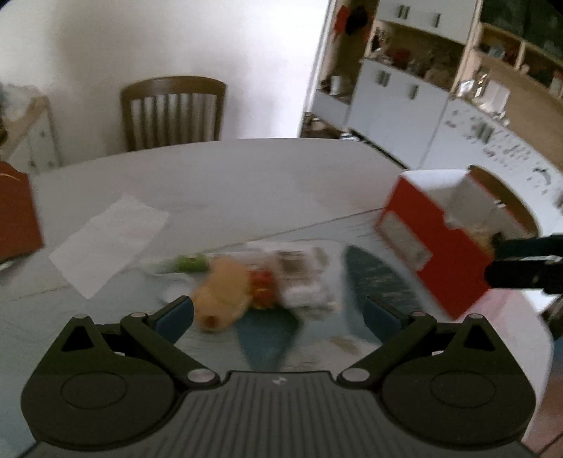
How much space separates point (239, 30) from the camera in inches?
35.35

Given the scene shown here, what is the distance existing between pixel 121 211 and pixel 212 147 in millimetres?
254

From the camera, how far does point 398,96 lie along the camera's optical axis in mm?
1969

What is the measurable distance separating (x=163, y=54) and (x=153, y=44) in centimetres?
6.6

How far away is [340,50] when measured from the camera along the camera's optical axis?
2.574 m

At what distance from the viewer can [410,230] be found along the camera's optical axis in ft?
1.166

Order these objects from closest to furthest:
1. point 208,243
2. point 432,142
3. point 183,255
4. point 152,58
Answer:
point 183,255 < point 208,243 < point 152,58 < point 432,142

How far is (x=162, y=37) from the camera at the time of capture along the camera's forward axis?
2.510 feet

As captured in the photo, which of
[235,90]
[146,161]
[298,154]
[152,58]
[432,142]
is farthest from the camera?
[432,142]

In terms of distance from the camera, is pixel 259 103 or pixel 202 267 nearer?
pixel 202 267

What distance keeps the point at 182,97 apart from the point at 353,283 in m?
1.066

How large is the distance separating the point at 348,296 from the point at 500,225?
0.412 m

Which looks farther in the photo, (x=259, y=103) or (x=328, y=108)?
(x=328, y=108)

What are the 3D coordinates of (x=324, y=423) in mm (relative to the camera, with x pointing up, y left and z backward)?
(-38, -9, -42)

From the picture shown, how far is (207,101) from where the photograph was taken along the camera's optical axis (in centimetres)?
102.4

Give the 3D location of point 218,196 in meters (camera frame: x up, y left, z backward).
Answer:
(0.059, 0.097, -0.406)

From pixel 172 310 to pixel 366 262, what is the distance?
0.302 meters

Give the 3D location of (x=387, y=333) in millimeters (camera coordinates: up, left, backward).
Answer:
(-47, -51, -110)

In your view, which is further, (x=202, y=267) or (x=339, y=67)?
(x=339, y=67)

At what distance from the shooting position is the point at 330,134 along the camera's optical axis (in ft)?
9.271

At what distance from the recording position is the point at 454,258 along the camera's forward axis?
29.3 cm

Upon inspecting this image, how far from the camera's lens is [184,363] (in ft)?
0.211

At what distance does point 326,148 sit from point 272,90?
793mm
